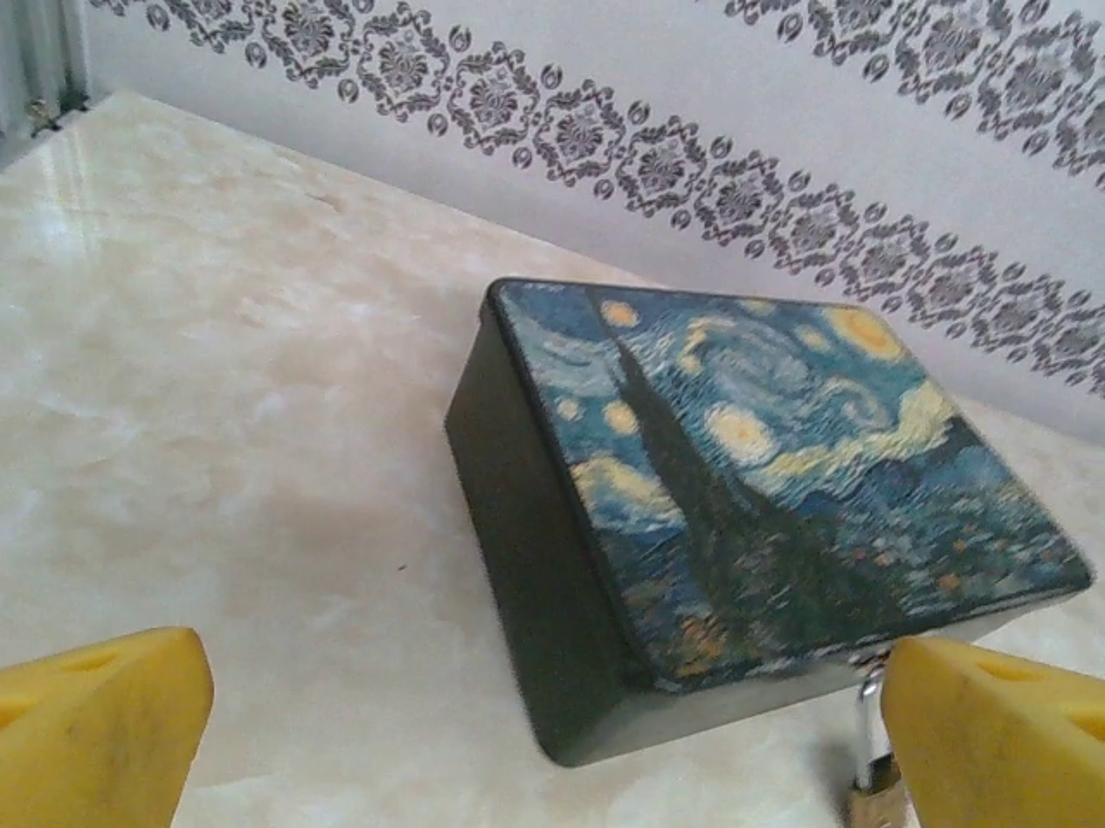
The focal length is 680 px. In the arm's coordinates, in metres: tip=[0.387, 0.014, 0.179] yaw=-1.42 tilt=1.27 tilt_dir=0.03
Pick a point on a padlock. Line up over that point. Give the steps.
Padlock: at (876, 797)
Spot straight below the gripper: below the image
Error right in the image ~ 0.197 m
Error up in the image ~ 0.043 m
Image right, in the arm's axes = (cos(yaw), sin(yaw)) = (cos(-1.42), sin(-1.42)) = (0.150, -0.989)
Image up, in the arm's axes = (-sin(yaw), cos(yaw)) = (0.989, 0.150)
Move = error right * image right + error up * image up = 0.197 * (0.150, -0.989) + 0.043 * (0.989, 0.150) = (0.072, -0.188) m
Goal = tip + move = (0.387, 0.014) + (0.072, -0.188) = (0.459, -0.174) m
Length of the move = sqrt(0.072**2 + (-0.188)**2) = 0.201 m
Lined up to begin with (within 0.02 m)? 0.201 >= 0.02, so no
